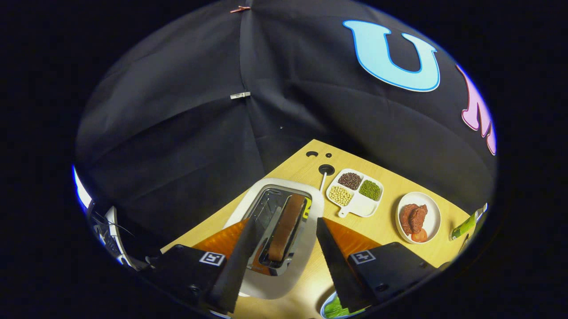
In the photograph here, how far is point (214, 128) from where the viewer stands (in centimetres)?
60.0

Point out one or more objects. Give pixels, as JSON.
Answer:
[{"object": "bread slice", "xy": [286, 226]}]

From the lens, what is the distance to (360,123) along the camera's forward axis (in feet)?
1.566

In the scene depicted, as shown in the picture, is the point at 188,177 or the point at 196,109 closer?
the point at 196,109

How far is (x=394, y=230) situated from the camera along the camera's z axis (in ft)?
0.913

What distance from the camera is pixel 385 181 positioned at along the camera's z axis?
16.54 inches

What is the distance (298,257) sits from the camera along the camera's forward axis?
0.138 m

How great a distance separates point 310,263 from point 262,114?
0.754 meters

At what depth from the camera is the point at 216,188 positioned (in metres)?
0.733

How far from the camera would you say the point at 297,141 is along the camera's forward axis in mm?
777

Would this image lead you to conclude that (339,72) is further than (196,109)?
No

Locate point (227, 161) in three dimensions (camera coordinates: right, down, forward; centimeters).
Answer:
(-32.5, -2.4, 73.5)

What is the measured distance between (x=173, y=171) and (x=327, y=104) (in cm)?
73.7

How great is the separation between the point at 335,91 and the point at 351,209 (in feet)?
1.502

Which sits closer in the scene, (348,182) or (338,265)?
(338,265)

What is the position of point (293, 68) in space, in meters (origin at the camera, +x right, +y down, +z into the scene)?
(0.023, -0.460, 0.473)

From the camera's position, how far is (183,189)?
572mm

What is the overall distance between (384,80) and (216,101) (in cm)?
67.3
